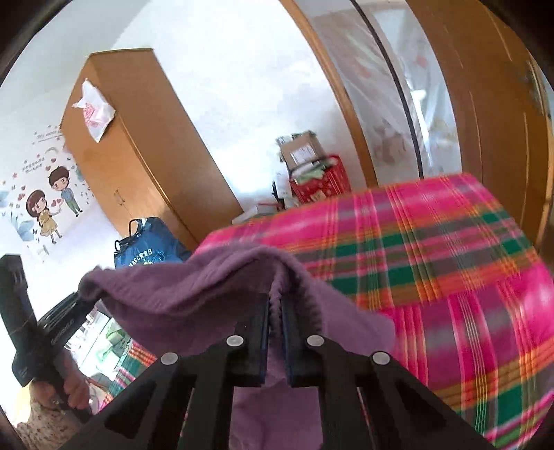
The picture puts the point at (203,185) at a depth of 132.8 cm.
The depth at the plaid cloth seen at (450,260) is 21.1 cm.
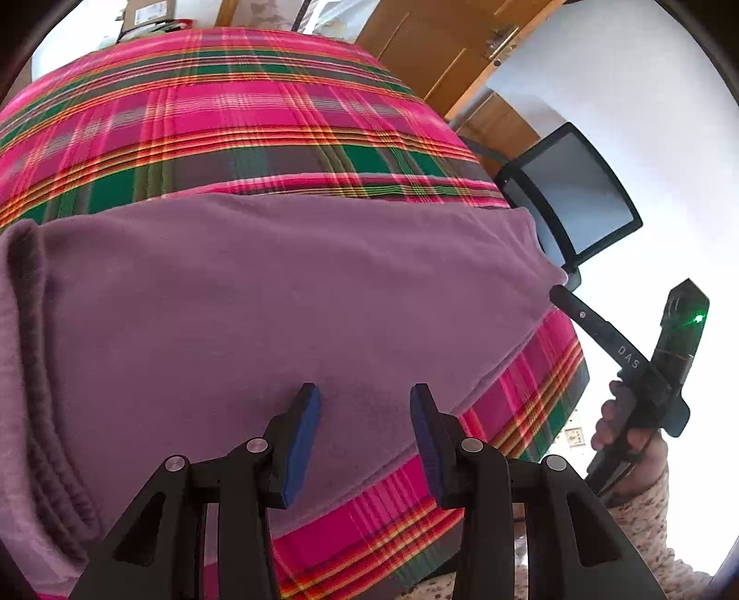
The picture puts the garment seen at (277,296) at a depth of 13.0 cm.
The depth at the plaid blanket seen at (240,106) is 18.1 cm.
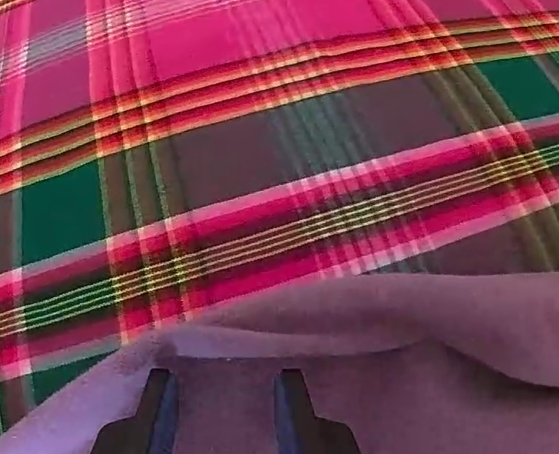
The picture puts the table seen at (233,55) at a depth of 20.0 cm.
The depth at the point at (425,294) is 13.0 cm.
